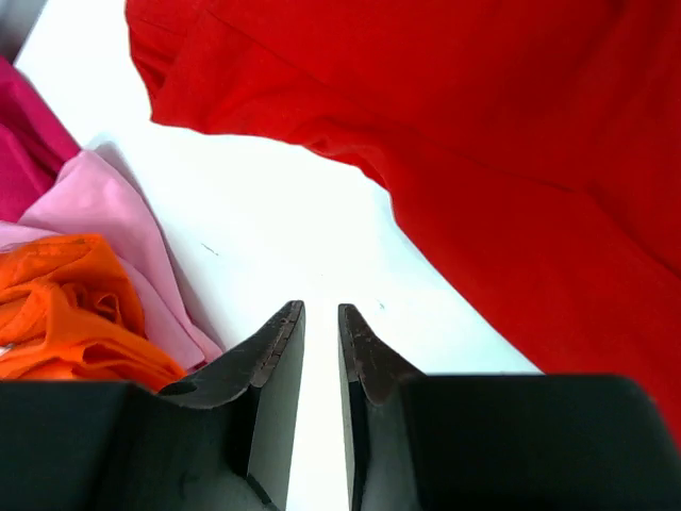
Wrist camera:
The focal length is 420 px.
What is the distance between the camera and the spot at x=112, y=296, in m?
0.30 metres
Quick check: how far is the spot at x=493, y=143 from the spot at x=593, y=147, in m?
0.04 metres
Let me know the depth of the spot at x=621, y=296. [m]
0.21 metres
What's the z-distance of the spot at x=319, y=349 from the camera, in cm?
32 centimetres
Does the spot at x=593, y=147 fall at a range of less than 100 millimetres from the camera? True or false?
false
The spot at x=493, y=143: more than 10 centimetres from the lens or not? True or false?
true
